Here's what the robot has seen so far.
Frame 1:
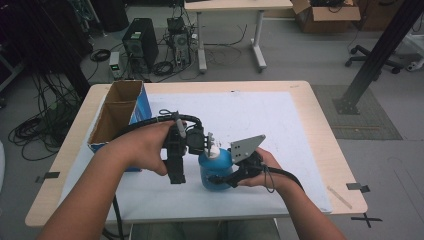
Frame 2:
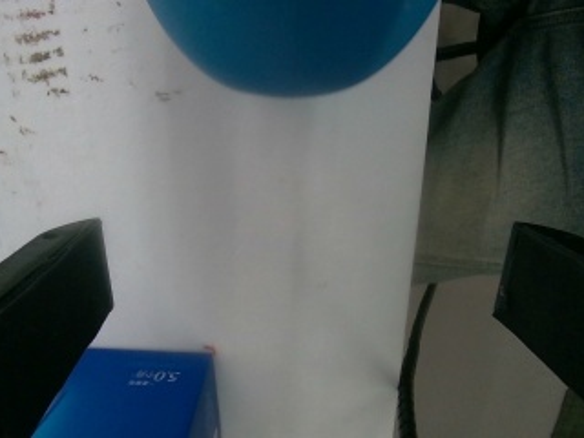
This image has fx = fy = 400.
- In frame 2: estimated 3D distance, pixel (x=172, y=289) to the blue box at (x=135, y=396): 7.5 cm
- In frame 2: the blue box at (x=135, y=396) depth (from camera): 25.9 cm
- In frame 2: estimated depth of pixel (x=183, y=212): 26.5 cm
